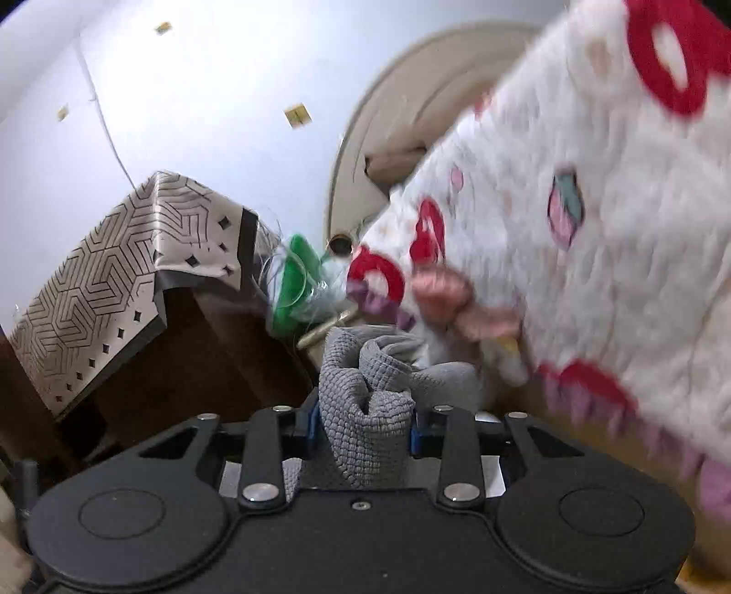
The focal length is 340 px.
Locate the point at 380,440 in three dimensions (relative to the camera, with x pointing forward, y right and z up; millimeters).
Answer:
(99, 6, -39)

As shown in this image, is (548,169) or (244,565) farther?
(548,169)

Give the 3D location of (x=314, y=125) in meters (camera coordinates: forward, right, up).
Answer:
(0.991, -0.156, 0.623)

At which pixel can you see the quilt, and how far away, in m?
[594, 228], 0.204 m

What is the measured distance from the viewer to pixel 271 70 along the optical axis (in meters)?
0.936

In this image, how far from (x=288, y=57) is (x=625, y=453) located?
1367 millimetres

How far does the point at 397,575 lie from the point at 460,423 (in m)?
0.056

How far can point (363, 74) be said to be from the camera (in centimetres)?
96.3

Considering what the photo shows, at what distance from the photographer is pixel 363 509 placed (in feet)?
0.177

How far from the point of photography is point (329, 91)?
3.179ft

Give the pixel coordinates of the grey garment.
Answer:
(361, 402)

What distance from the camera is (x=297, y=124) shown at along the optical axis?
986 millimetres

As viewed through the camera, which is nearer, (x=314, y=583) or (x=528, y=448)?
(x=314, y=583)

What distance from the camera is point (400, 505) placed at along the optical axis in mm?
55

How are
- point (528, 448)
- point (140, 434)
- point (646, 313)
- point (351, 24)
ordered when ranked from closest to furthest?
point (528, 448) → point (646, 313) → point (140, 434) → point (351, 24)

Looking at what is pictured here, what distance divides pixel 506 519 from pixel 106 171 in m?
1.428

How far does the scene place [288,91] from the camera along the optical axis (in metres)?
0.959

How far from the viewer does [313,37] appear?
0.924 metres

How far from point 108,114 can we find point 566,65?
1475mm

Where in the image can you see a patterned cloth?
[119, 265]
